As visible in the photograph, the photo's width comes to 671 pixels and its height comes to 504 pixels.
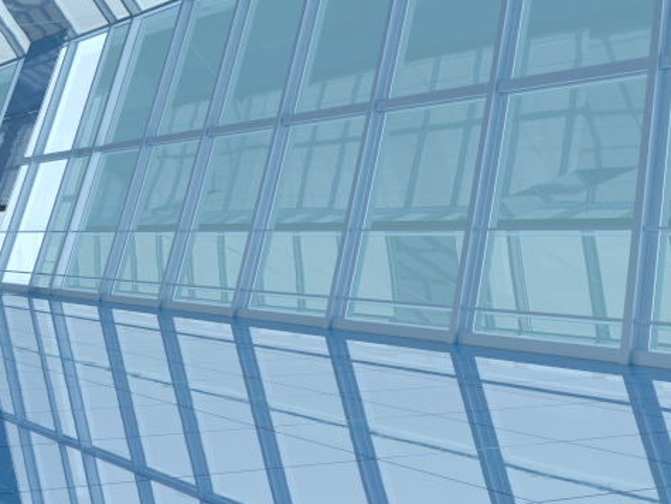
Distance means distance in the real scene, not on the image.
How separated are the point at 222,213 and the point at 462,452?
33.7m

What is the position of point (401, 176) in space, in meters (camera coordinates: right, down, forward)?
(2.27, -2.52, 43.05)

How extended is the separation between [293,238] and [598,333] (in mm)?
13575

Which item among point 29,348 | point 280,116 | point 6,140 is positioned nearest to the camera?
point 29,348

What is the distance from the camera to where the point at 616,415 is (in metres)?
7.02

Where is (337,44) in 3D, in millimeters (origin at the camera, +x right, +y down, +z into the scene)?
(183, -6936, 42753)

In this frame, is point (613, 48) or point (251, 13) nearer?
point (251, 13)

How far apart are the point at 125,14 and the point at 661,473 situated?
1589 cm

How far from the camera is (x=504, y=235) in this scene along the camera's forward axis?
1798 inches

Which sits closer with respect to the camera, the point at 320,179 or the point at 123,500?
the point at 123,500

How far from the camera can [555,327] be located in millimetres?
46849

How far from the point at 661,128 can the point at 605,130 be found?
39.6 metres

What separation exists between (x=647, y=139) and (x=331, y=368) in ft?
10.2

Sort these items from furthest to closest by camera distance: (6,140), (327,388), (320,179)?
(320,179), (6,140), (327,388)

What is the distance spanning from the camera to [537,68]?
1862 inches

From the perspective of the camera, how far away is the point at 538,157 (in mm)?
46869

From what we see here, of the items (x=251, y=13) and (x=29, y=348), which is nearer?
(x=29, y=348)

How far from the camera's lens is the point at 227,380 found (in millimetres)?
8374

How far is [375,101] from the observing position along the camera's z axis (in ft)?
44.3

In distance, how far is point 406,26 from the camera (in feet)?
146

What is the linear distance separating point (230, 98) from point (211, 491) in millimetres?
36091

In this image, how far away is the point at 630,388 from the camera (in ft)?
27.0

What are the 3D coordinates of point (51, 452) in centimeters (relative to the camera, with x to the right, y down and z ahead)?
(-121, 81, 558)
